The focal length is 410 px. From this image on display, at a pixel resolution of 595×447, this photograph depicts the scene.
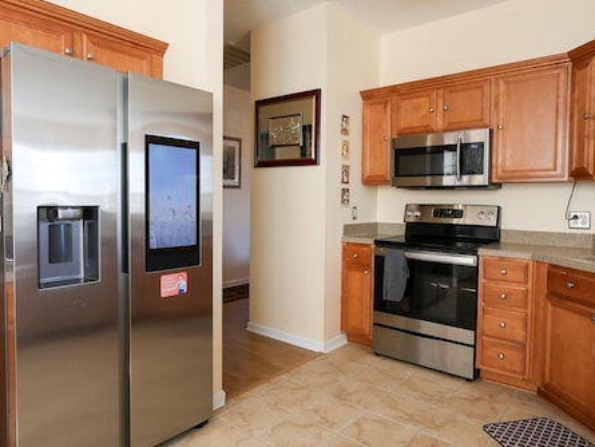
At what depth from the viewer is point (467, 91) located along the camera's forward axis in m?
3.18

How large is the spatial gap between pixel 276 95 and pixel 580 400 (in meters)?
3.07

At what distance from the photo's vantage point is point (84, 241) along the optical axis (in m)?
1.75

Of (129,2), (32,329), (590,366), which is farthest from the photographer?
(129,2)

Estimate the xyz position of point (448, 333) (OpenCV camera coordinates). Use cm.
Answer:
(108, 79, 299)

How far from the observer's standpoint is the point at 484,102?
10.2 feet

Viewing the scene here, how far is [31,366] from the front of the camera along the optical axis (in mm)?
1559

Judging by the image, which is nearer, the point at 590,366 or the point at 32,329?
the point at 32,329

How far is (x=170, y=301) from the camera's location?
199cm

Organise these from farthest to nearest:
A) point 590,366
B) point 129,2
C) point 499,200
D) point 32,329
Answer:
point 499,200, point 129,2, point 590,366, point 32,329

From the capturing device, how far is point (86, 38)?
2206 millimetres

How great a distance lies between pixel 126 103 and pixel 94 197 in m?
0.44

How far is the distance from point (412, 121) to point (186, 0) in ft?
6.55

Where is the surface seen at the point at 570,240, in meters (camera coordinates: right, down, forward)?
(1.97, 0.12, 3.05)

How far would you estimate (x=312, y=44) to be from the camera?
3.41 m

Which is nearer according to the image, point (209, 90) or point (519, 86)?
point (209, 90)

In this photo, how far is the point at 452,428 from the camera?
7.60 feet

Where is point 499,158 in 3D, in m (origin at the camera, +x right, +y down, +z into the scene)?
(1.49, -0.48, 3.09)

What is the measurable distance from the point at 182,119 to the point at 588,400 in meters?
2.62

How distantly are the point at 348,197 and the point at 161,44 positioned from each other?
76.6 inches

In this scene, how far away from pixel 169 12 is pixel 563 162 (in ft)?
9.12

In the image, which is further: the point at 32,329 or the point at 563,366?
the point at 563,366

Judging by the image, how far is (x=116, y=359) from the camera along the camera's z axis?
5.95 ft
